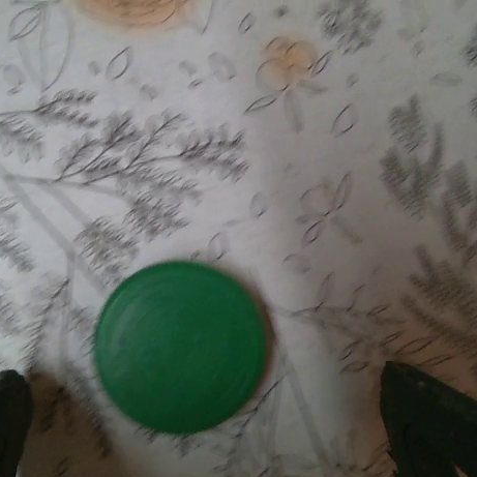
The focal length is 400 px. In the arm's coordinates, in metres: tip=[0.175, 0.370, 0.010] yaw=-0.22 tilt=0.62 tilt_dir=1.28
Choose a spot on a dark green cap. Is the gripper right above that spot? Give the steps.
Dark green cap: at (180, 347)
Spot straight below the gripper: (205, 386)
Gap right in the picture ≈ -0.006 m
Gap up in the picture ≈ 0.009 m
Picture right, in the arm's axes = (cos(yaw), sin(yaw)) = (cos(-0.22), sin(-0.22)) = (0.976, -0.218)
Picture up, in the arm's axes = (-sin(yaw), cos(yaw)) = (0.218, 0.976)
Move = gap right × picture right + gap up × picture up = -0.006 × (0.976, -0.218) + 0.009 × (0.218, 0.976) = (-0.004, 0.010) m
New position = tip + move = (0.175, 0.370) + (-0.004, 0.010) = (0.171, 0.380) m
Distance to move = √((-0.004)² + 0.010²) = 0.011 m
Lined up (within 0.02 m)? 0.011 < 0.02, so yes
